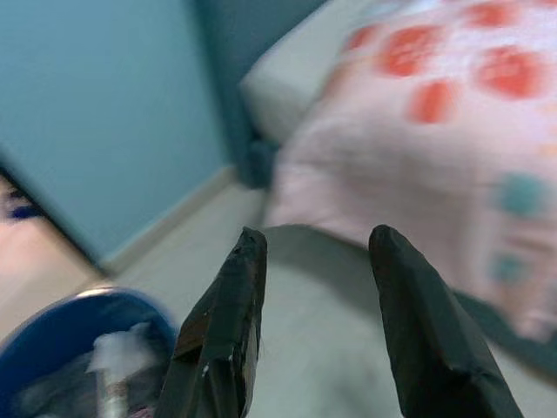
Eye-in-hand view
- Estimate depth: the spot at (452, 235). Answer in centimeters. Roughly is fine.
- 44 cm
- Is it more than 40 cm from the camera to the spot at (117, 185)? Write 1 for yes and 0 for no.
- 1
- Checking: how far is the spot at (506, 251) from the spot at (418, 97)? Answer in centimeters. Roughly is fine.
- 20 cm
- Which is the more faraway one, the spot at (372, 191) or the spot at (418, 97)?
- the spot at (372, 191)
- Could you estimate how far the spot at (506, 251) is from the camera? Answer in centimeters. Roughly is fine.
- 41 cm
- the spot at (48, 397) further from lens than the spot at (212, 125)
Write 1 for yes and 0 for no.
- 0
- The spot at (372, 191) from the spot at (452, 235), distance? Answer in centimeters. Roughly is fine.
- 12 cm
